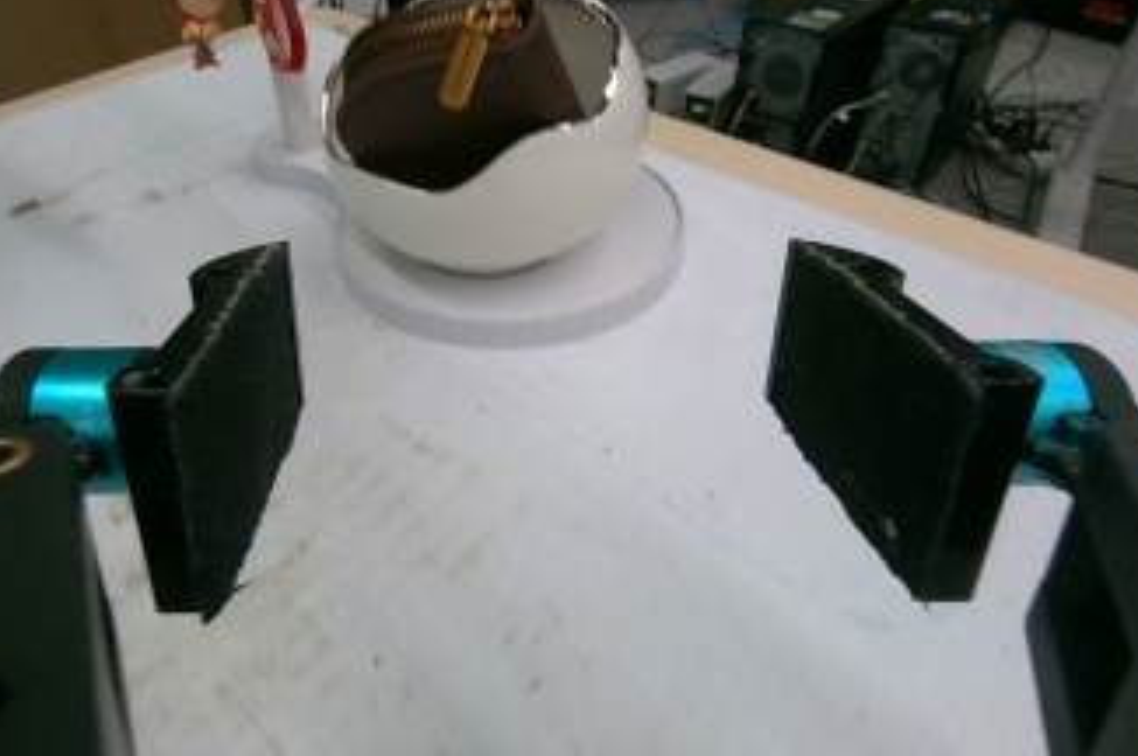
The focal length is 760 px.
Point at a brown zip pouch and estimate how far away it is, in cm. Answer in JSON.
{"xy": [456, 82], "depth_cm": 24.5}
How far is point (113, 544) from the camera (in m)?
0.248
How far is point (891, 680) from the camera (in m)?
0.202
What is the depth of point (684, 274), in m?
0.344
